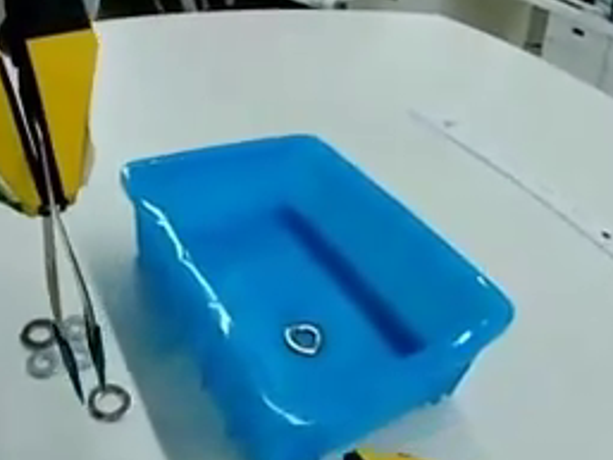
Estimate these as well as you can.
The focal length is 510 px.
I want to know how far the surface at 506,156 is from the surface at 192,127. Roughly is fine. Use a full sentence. As the crow flies, the surface at 506,156 to the surface at 192,127 is 0.30 metres.
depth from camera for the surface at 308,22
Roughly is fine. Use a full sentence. The camera sees the surface at 308,22 at a depth of 0.81 metres.
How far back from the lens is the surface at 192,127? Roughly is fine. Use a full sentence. The surface at 192,127 appears at a camera distance of 0.41 metres.
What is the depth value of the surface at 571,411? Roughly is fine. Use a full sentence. Measured from the camera, the surface at 571,411 is 0.23 metres away.
